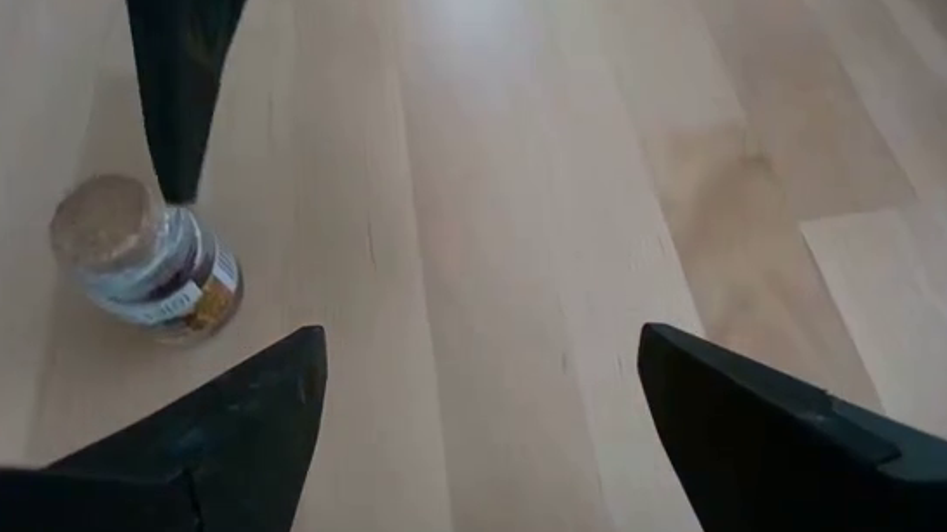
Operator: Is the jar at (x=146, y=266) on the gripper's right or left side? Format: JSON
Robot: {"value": "left"}
